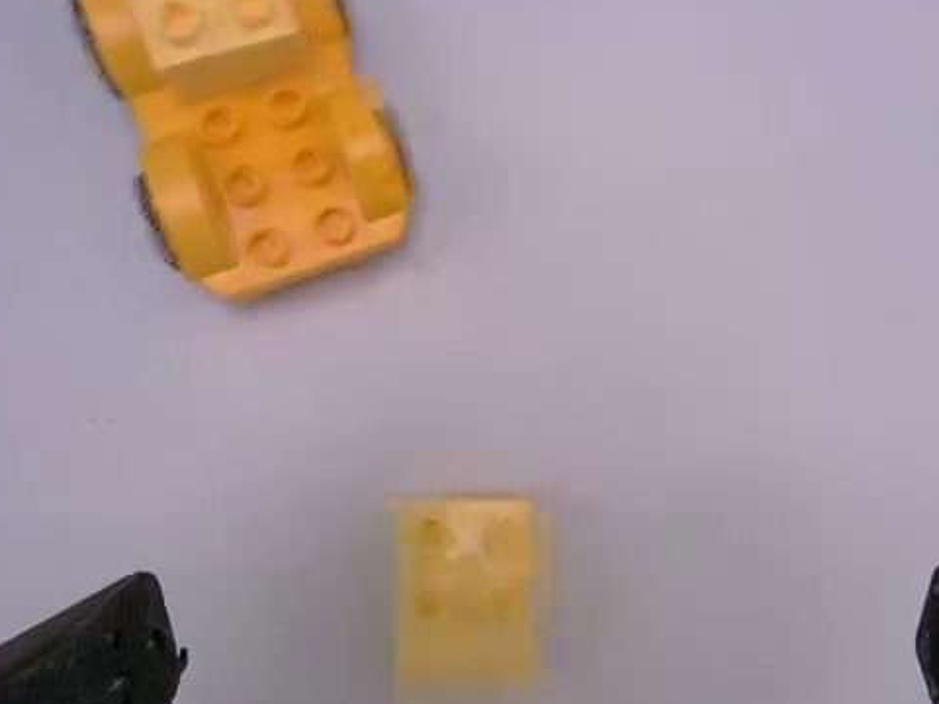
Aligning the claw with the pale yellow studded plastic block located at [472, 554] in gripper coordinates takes 1.7 cm left and 5.2 cm down.
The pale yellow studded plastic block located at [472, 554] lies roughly 8.7 cm from the fingertips.
